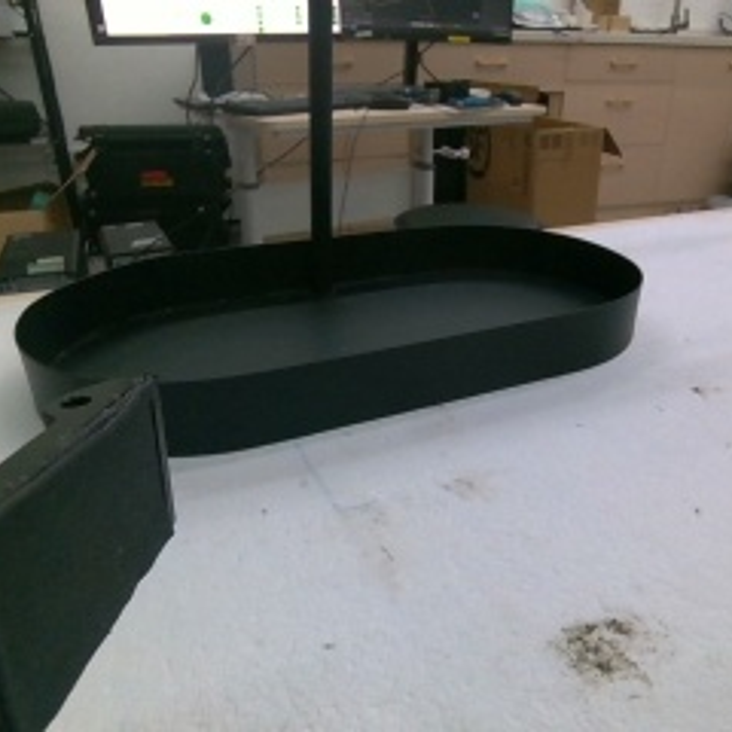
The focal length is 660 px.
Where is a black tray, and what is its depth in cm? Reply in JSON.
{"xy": [465, 312], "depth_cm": 36.9}
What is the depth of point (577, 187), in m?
2.48
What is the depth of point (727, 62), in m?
2.93
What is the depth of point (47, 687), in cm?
6.3
